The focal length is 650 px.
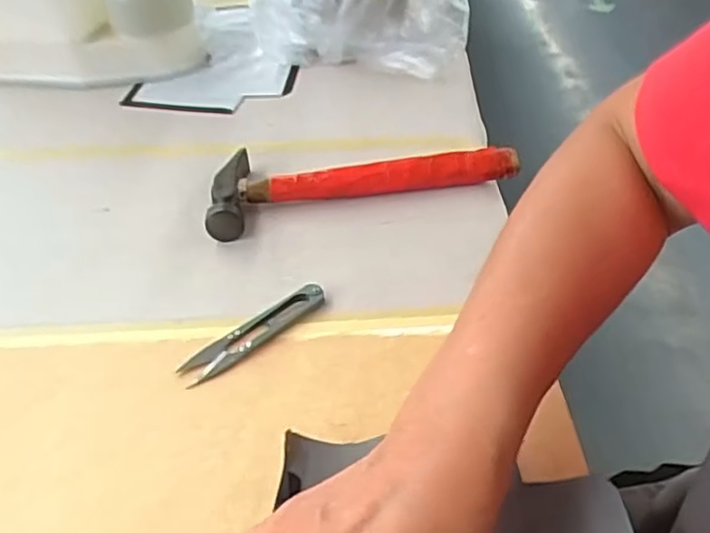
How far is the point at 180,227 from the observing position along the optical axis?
0.508 meters

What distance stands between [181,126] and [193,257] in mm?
196

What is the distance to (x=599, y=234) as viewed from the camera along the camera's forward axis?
0.318m

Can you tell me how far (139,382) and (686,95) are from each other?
1.096 ft

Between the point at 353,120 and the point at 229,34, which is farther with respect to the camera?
the point at 229,34

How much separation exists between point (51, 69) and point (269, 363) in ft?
1.490

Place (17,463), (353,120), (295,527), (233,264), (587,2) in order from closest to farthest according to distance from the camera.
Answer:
1. (295,527)
2. (17,463)
3. (233,264)
4. (353,120)
5. (587,2)

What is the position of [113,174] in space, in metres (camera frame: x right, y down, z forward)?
(-0.205, -0.078, 0.555)

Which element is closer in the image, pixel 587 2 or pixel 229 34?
pixel 229 34

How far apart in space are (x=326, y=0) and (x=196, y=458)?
1.600 feet

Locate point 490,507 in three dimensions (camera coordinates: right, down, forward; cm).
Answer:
(5.1, 9.0, 24.1)

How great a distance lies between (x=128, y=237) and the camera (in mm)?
501

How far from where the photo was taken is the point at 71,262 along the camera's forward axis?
1.558 ft

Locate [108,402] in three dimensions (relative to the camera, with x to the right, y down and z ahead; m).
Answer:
(-0.143, 0.079, 0.378)

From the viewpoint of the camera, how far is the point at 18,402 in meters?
0.383

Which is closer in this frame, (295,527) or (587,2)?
(295,527)

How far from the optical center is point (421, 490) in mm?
238

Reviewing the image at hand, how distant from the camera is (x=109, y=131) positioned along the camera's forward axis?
1.969 ft

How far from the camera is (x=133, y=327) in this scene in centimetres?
42.9

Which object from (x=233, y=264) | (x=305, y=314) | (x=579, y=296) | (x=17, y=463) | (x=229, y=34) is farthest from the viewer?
(x=229, y=34)

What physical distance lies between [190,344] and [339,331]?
0.095 m

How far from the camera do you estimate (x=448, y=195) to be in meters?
0.516
